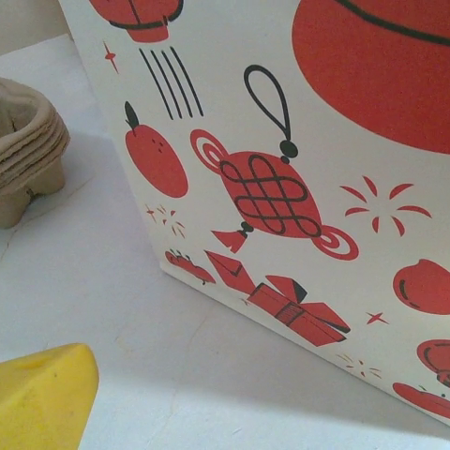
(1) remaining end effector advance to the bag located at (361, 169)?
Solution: Around 2.8 cm to go.
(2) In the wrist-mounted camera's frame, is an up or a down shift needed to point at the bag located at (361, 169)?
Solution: Up, toward the bag located at (361, 169).
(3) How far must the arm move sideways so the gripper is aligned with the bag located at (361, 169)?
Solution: Something like 2.4 cm right.
